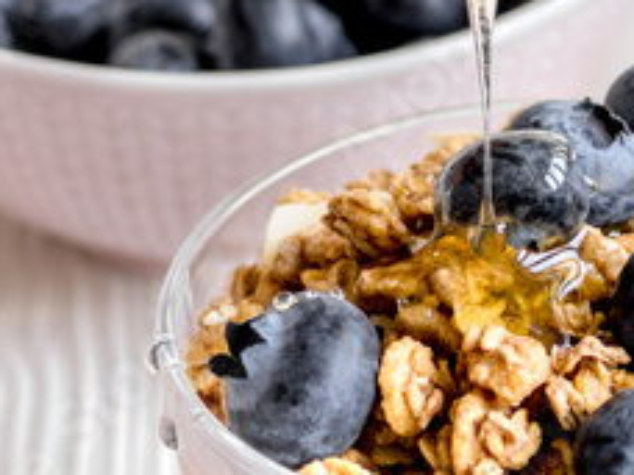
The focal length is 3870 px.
the blueberry at x=301, y=379, width
No need to be exact.
2 cm
What's the depth of the blueberry at x=301, y=379 in this frame? No need to be exact.
46 cm
